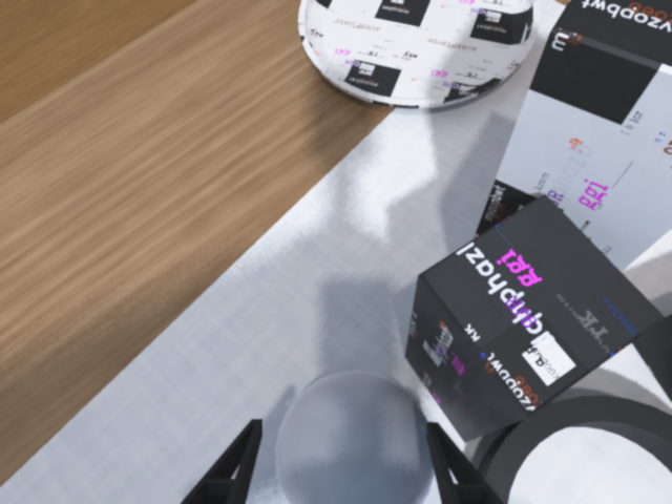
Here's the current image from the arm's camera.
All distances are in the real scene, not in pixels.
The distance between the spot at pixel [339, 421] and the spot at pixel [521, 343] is 67 mm.
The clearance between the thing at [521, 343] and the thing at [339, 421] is 10 mm.
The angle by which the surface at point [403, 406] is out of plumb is 37°.
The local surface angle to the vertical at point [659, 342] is 0°.
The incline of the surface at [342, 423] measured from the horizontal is 16°.
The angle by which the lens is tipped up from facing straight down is 24°.
